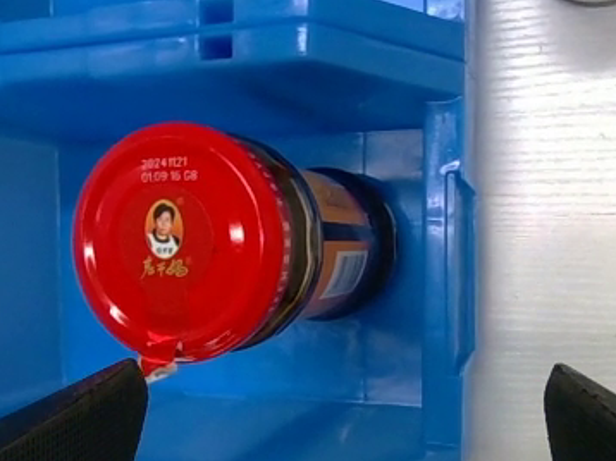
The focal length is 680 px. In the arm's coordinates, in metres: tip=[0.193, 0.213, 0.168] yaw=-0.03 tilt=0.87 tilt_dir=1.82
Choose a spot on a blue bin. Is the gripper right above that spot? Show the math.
Blue bin: pixel (277, 12)
Going straight down, the gripper lands at: (442, 335)
Offset right in the picture ~ -0.037 m
Offset up in the picture ~ 0.099 m
Picture right, in the arm's axes = (cos(yaw), sin(yaw)) = (cos(-0.03), sin(-0.03)) = (1.000, -0.030)
Picture up, in the arm's axes = (-sin(yaw), cos(yaw)) = (0.030, 1.000)
Move = offset right * picture right + offset up * picture up = -0.037 * (1.000, -0.030) + 0.099 * (0.030, 1.000) = (-0.034, 0.100) m
New position = tip + move = (0.193, 0.213) + (-0.034, 0.100) = (0.159, 0.313) m
Length of the move = sqrt((-0.034)**2 + 0.100**2) = 0.106 m
Lined up (within 0.02 m)? 0.106 >= 0.02, so no
